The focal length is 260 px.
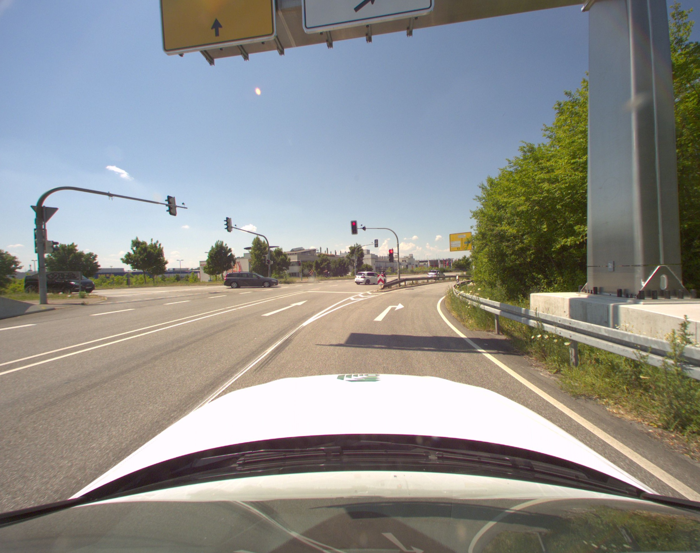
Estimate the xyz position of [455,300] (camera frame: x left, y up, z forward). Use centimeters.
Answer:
(-378, -95, 981)

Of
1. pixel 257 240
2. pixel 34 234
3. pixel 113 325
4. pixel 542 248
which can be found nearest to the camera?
pixel 113 325

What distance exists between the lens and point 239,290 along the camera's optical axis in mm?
20947

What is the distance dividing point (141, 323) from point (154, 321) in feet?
1.03

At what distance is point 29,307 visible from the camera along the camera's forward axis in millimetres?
9292

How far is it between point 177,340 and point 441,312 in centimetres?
845

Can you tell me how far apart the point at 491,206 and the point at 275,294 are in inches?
516

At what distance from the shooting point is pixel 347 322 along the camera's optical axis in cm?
795

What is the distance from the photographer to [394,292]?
19.1 m

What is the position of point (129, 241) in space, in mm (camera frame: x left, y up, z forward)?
(37991, 5575, 44138)

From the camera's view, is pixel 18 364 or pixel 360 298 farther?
pixel 360 298

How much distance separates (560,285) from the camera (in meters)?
9.30

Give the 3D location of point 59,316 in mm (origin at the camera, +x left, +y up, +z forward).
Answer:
(9875, -1353, 8753)

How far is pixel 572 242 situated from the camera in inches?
319

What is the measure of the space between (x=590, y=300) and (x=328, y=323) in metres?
6.24

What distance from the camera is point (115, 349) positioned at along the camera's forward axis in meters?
5.10

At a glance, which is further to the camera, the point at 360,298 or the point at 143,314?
the point at 360,298

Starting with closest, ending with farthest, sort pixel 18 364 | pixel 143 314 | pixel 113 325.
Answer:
1. pixel 18 364
2. pixel 113 325
3. pixel 143 314

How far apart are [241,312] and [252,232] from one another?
20882 mm

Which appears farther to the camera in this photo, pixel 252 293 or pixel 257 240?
pixel 257 240

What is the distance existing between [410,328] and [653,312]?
178 inches

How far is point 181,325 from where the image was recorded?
7.28 m

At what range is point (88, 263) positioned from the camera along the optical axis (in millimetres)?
47247
